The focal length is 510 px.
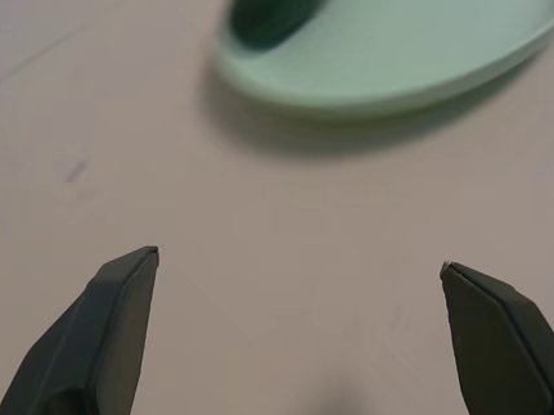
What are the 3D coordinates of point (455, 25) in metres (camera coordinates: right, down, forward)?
(0.085, -0.087, 0.254)

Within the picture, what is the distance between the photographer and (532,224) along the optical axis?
18.0cm

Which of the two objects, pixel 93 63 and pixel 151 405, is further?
pixel 93 63

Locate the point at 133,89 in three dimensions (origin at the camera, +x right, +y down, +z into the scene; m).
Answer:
(-0.095, -0.078, 0.339)

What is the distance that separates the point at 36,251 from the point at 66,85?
15.7cm

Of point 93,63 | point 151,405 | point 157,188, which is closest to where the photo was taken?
point 151,405

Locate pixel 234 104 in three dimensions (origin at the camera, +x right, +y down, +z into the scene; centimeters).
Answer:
(-2.4, -5.6, 28.7)

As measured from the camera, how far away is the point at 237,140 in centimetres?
26.7

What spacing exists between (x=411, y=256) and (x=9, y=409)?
14.9 cm

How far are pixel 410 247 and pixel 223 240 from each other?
0.273 ft

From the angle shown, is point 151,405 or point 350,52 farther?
point 350,52

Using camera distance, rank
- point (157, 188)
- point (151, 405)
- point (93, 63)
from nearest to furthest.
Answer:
point (151, 405), point (157, 188), point (93, 63)

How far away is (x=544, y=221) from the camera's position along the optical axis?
18.0 cm

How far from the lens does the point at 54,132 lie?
0.34m

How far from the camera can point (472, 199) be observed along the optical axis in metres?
0.20

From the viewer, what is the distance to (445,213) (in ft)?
0.64

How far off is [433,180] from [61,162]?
224mm

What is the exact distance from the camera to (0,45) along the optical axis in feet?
1.53

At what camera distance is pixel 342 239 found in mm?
206

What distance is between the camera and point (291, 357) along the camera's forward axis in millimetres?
180

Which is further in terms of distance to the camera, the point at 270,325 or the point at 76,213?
the point at 76,213

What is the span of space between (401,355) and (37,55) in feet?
1.29

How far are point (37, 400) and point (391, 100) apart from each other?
183 millimetres
